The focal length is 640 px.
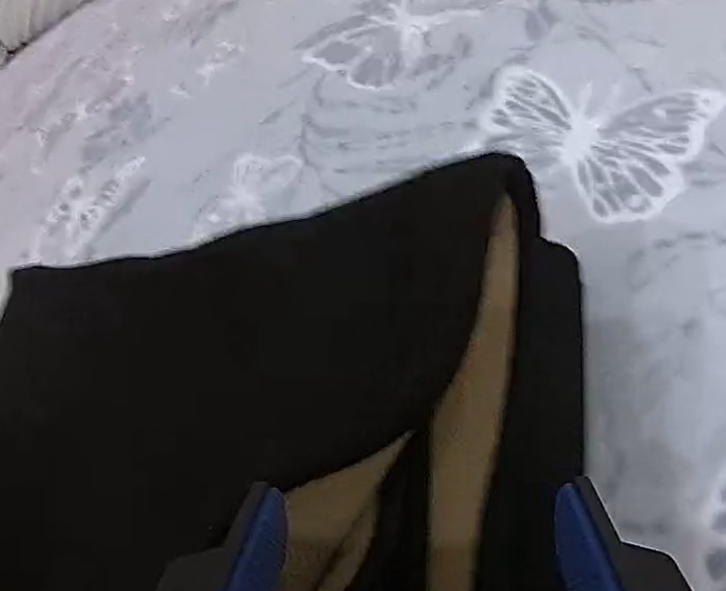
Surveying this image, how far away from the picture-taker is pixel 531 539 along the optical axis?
0.514ft

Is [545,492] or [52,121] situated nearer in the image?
[545,492]

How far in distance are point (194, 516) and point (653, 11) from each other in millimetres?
310

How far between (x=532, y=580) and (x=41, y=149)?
25.72 inches

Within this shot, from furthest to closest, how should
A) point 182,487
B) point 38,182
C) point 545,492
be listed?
point 38,182
point 182,487
point 545,492

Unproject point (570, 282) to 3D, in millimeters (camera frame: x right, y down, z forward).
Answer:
(66, -4, 200)

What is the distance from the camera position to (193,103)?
1.532ft

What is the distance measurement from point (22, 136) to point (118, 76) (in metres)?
0.178

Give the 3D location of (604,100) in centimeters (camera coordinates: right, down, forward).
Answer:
(10.5, -8.8, 26.3)

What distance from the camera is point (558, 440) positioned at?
171 mm

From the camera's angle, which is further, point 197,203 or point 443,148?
point 197,203

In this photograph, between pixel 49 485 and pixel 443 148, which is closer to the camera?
pixel 49 485

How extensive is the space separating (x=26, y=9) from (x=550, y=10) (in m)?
1.128

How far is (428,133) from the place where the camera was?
306 mm

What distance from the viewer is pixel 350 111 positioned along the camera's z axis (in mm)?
350

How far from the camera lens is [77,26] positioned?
3.099ft

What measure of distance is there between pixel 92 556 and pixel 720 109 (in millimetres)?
305

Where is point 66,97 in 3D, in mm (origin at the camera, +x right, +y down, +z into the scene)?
(-356, -238, 690)

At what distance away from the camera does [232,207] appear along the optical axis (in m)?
0.350

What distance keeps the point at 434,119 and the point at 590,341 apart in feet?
0.504

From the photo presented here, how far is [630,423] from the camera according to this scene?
180 millimetres

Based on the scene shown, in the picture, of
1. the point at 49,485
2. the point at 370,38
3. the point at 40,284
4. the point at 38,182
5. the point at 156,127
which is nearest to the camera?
the point at 49,485

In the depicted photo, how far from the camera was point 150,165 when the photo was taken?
0.441m
